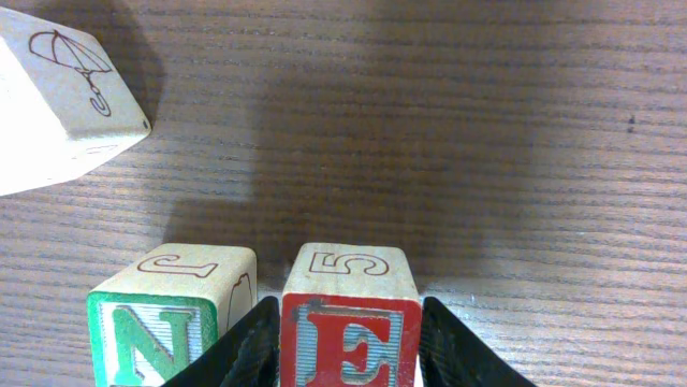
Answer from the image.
> Tell me how to nudge the arm so it's aiming right at the block @ (351, 310). Report lengths in centimetres.
Go 0.2 cm to the right and 1.8 cm up.
> Is the umbrella drawing @ (56, 47) on the gripper's line, within 5 cm? Write 1 for yes and 0 for no.
0
> Tell me the sideways offset of the cube @ (72, 117) relative to the end effector. Report lengths in centimetres.
Something like 5.5 cm to the left.
> Please estimate how far the umbrella drawing @ (56, 47) lies ahead of the gripper tips along its pointing axis. Report lengths in centimetres.
1.2 cm more.
> Vertical offset of the cube @ (72, 117) w.r.t. gripper axis, gripper frame. Report lengths in centimetres.
Target offset 5.5 cm up.
